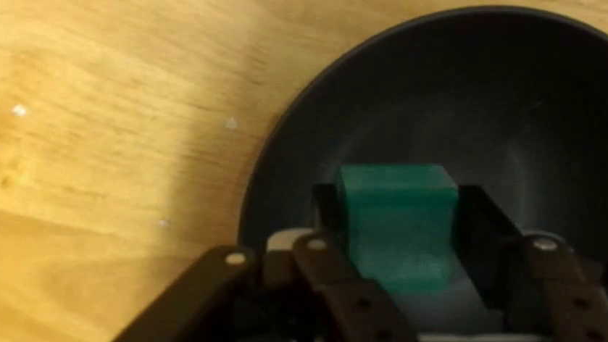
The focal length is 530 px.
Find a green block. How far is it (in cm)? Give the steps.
Location: (399, 198)
Endpoints: (397, 165), (397, 290)
Apparent span = 290 − 165 = 125 px
Physical span ≈ 4.0 cm
Depth = focal length × physical span ÷ apparent span = 530 × 4.0 ÷ 125 = 17.0 cm
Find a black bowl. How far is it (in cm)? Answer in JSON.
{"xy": [496, 91], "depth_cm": 23.0}
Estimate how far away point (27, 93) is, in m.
0.241
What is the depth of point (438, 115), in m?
0.240
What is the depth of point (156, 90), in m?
0.242
